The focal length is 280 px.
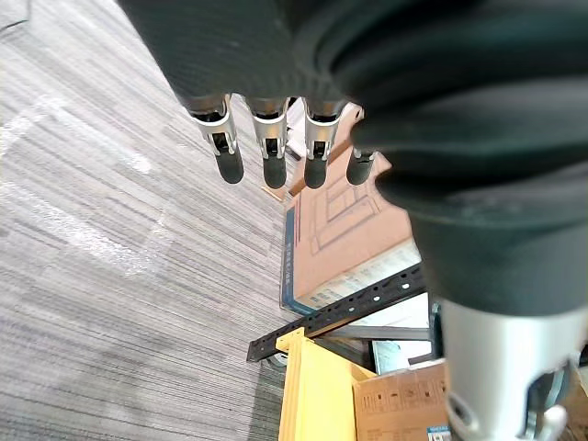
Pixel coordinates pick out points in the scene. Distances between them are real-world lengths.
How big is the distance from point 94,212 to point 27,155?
179mm

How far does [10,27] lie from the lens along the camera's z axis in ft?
2.405

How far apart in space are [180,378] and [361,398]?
36.9 cm

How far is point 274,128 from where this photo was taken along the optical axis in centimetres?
14.5

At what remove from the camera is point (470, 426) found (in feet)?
0.224

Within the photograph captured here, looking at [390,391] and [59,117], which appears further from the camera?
[59,117]

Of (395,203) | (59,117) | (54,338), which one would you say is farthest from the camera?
(59,117)

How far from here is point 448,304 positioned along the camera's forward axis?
0.063 m

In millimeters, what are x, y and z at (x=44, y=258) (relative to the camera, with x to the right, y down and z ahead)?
(-474, 54, 511)

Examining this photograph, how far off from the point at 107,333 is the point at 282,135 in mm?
557

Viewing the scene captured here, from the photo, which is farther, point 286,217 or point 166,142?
point 286,217

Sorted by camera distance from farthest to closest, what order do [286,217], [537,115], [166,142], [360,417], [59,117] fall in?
[286,217] → [166,142] → [59,117] → [360,417] → [537,115]

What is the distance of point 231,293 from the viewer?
2.468 feet

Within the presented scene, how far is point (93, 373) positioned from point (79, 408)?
0.168 ft

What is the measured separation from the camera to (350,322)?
0.543 meters

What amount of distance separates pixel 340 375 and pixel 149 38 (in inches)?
26.14

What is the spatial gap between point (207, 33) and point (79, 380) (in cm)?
59.6

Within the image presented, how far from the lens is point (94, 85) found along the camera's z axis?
2.730 ft

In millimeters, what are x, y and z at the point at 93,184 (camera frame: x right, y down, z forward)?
(-505, -108, 673)

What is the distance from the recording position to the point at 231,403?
23.53 inches

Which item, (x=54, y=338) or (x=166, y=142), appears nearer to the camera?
(x=54, y=338)

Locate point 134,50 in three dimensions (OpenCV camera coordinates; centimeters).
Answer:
(-62.3, -66.0, 103.3)

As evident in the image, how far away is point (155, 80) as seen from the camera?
1.033 m
